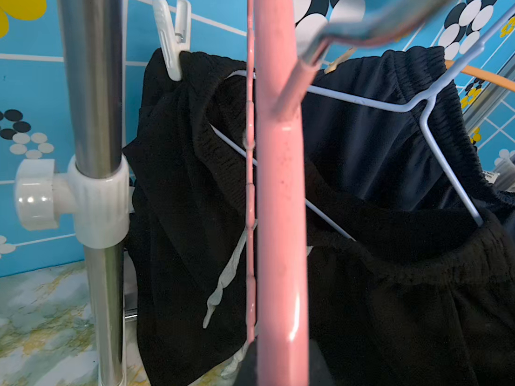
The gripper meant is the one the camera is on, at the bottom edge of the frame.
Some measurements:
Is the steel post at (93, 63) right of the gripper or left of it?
That's left.

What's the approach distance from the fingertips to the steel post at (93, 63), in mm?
About 54 mm, forward only.

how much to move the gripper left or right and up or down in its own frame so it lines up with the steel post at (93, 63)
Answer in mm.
Move 65 mm to the left and 73 mm up.

